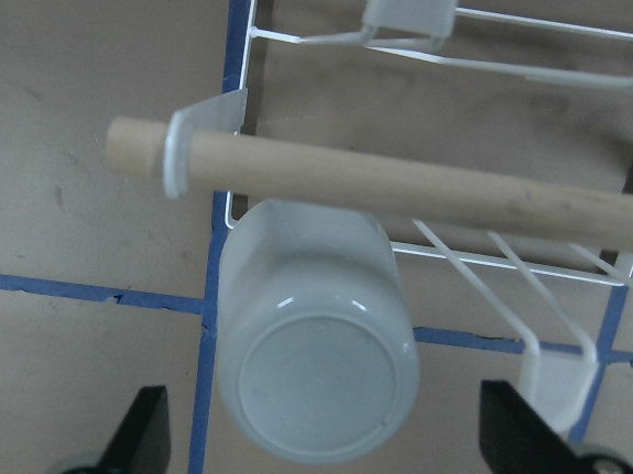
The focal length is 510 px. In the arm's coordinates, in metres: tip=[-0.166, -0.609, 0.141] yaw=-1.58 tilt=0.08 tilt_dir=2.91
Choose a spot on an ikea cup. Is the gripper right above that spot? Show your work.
Ikea cup: pixel (313, 368)
Where the gripper would land: (321, 396)
Gap right in the picture ≈ -0.003 m
Gap up in the picture ≈ 0.018 m
Picture right, in the arm's axes = (cos(yaw), sin(yaw)) = (cos(-1.58), sin(-1.58)) = (-0.009, -1.000)
Picture up, in the arm's axes = (-sin(yaw), cos(yaw)) = (1.000, -0.009)
Move = gap right * picture right + gap up * picture up = -0.003 * (-0.009, -1.000) + 0.018 * (1.000, -0.009) = (0.018, 0.003) m
New position = tip + move = (-0.166, -0.609) + (0.018, 0.003) = (-0.148, -0.606) m
Length of the move = sqrt(0.018^2 + 0.003^2) = 0.018 m
Lined up (within 0.02 m)? 0.018 < 0.02, so yes
